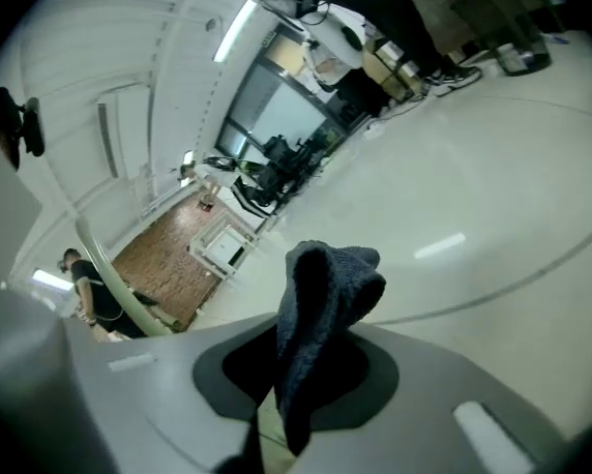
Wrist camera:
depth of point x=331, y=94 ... 7 ft
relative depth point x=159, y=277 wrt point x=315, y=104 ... 2 ft
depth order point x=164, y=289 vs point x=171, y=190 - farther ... point x=171, y=190
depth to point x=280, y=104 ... 9 ft
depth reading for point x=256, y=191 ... 10 ft
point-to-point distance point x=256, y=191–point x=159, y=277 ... 10 ft
